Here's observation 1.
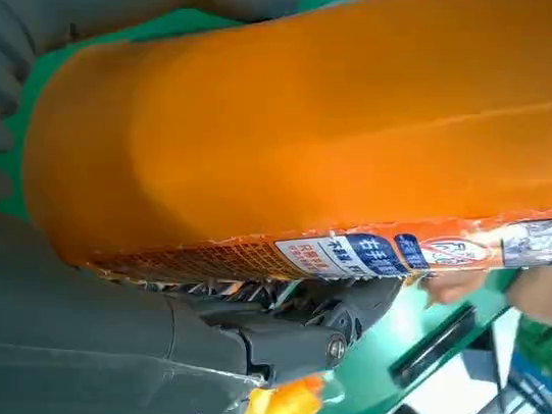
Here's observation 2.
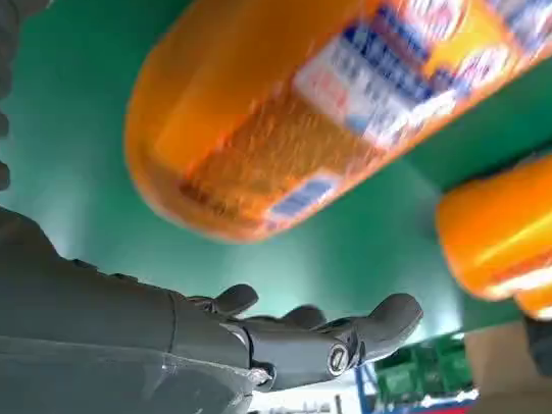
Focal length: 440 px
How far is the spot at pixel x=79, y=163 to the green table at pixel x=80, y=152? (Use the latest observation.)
0.4 in.
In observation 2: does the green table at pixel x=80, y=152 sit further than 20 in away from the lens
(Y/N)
N.
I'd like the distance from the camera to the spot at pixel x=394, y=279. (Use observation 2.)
18.2 in.
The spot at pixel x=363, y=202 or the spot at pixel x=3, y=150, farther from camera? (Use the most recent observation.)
The spot at pixel x=363, y=202.
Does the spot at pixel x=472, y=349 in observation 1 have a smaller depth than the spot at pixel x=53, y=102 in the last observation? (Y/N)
N.
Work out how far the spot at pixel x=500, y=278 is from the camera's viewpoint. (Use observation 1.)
27.3 in.
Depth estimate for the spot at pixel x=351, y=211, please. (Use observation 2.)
12.6 in.
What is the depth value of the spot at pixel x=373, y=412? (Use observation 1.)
28.5 in.
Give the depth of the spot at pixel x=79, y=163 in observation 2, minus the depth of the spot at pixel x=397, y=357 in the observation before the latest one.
-15.4 in.
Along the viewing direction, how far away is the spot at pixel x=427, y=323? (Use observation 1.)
24.8 in.
